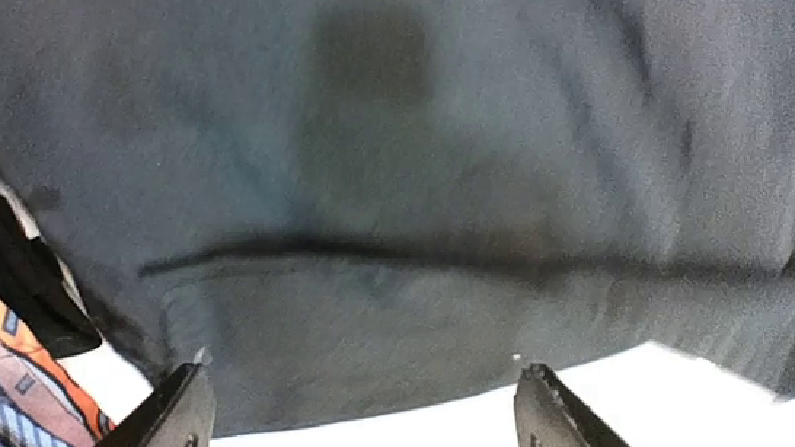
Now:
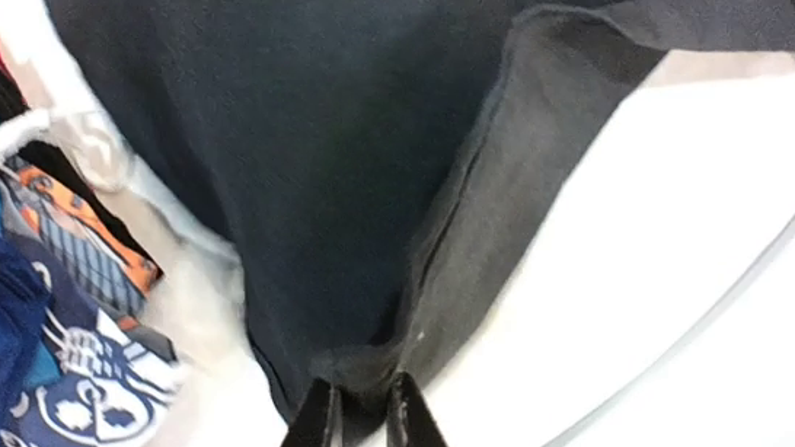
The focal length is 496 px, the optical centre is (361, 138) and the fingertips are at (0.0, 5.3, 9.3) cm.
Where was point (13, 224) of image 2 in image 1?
out of view
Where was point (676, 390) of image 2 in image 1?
out of view
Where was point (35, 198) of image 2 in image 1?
out of view
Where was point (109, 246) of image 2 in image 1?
[63, 390]
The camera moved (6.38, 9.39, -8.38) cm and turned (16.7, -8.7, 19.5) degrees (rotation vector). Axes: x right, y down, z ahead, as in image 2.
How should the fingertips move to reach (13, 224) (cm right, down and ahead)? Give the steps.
Same point in image 1: out of view, so can't triangulate
Depth by eye ~ 15.7 cm
Right of the camera ~ -13.4 cm
Down from the camera ~ 3.3 cm
Offset = (right, down, depth) - fingertips = (-13.4, 3.3, 15.7) - (0.0, 5.3, 9.3) = (-13.4, -2.0, 6.4) cm
Would closing now pinch that exact spot? no
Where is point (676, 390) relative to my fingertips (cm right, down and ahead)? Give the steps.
Same point in image 1: out of view, so can't triangulate
Depth by eye ~ 22.4 cm
Right of the camera ~ 18.4 cm
Down from the camera ~ 14.8 cm
Offset = (right, down, depth) - fingertips = (18.4, 14.8, 22.4) - (0.0, 5.3, 9.3) = (18.4, 9.5, 13.1) cm
Would closing now pinch that exact spot? no
